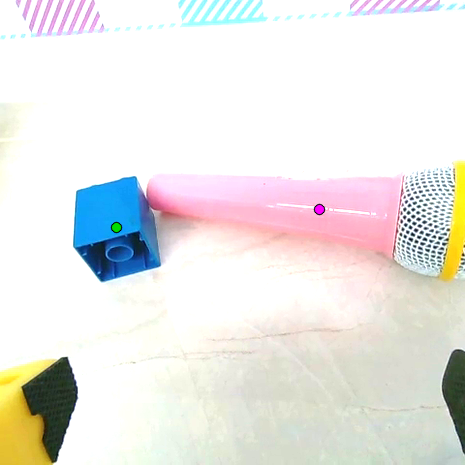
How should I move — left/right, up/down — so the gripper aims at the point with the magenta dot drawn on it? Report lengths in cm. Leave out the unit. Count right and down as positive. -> (2.8, -0.5)
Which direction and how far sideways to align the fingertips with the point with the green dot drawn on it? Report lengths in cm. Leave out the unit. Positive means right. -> -6.6
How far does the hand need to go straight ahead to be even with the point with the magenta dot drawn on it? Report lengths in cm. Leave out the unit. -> 9.6
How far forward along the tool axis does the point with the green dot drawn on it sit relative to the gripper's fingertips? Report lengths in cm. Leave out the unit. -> 9.1
